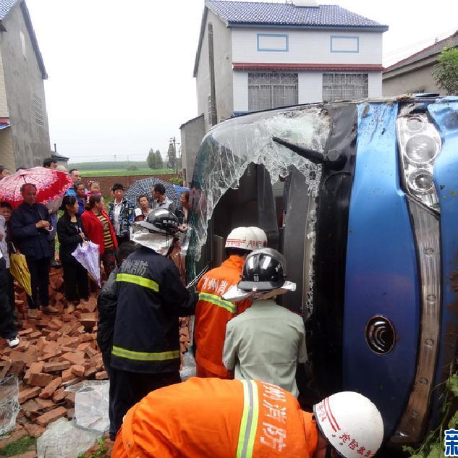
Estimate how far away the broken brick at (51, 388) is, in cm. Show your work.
Endpoints: (40, 398), (61, 378)
True size ≈ 26.0 cm
Apparent size = √((61 - 40)² + (398 - 378)²) = 29 px
Focal length ≈ 450 px
Distance from the camera = focal length × true size / apparent size = 450 × 26.0 / 29 = 403.4 cm
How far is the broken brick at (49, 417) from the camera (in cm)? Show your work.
Endpoints: (37, 424), (65, 408)
True size ≈ 27.0 cm
Apparent size = √((65 - 37)² + (424 - 408)²) = 32 px
Distance from the camera = focal length × true size / apparent size = 450 × 27.0 / 32 = 379.7 cm
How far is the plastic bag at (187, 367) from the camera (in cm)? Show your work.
Endpoints: (187, 351), (187, 378)
True size ≈ 25.9 cm
Apparent size = 378 - 351 = 27 px
Distance from the camera = focal length × true size / apparent size = 450 × 25.9 / 27 = 431.7 cm
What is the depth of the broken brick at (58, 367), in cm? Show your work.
Endpoints: (42, 368), (70, 365)
True size ≈ 27.6 cm
Apparent size = √((70 - 42)² + (368 - 365)²) = 28 px
Distance from the camera = focal length × true size / apparent size = 450 × 27.6 / 28 = 443.6 cm
